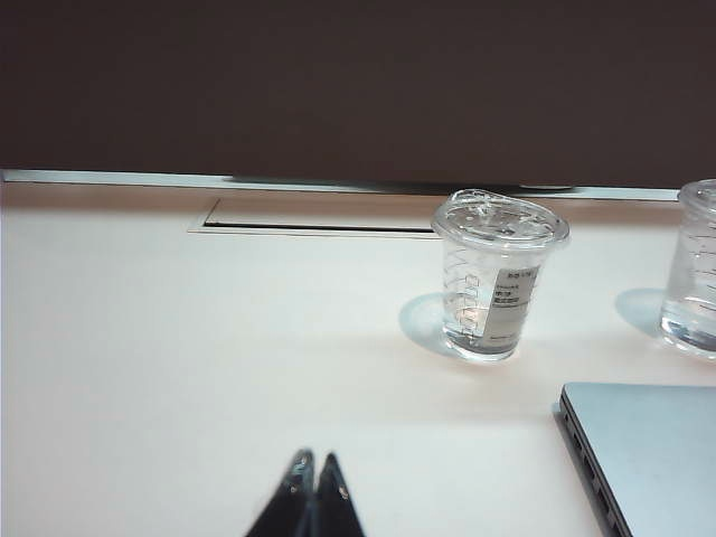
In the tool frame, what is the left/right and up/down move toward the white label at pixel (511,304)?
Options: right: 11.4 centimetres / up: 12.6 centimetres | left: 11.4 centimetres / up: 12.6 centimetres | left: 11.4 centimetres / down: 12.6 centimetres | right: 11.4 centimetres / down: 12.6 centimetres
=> right: 11.4 centimetres / down: 12.6 centimetres
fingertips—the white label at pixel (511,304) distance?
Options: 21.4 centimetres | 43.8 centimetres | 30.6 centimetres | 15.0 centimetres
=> 30.6 centimetres
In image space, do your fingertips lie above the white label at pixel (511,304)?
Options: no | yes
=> no
